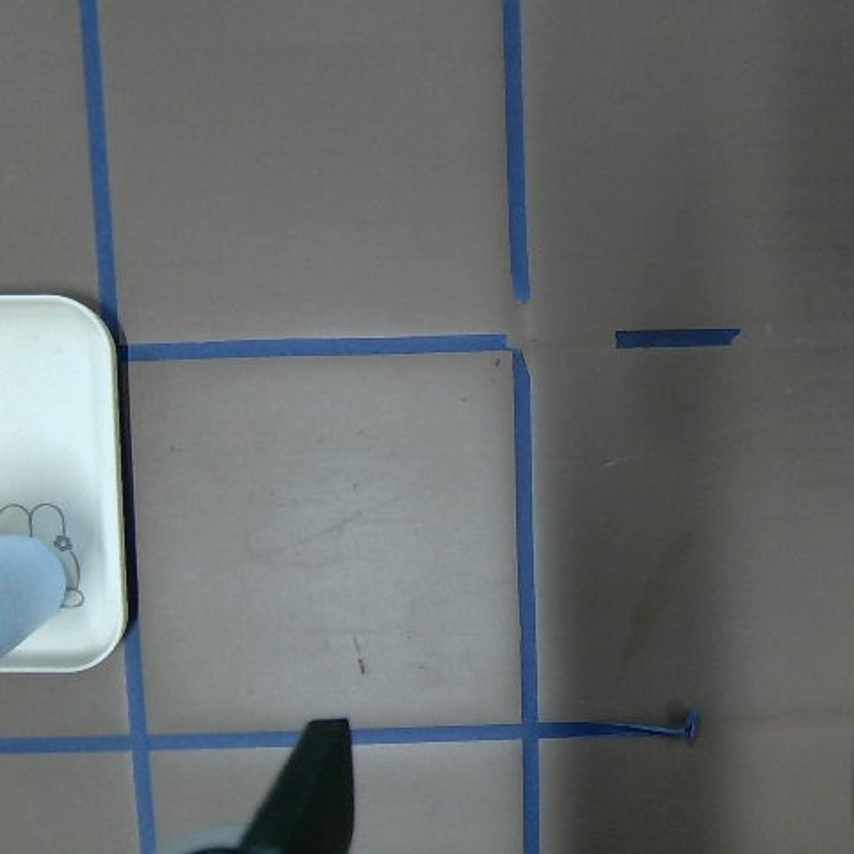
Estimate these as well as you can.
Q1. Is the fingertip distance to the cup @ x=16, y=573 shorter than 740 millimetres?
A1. yes

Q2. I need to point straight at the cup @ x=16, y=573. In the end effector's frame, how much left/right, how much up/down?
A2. left by 298 millimetres, down by 49 millimetres

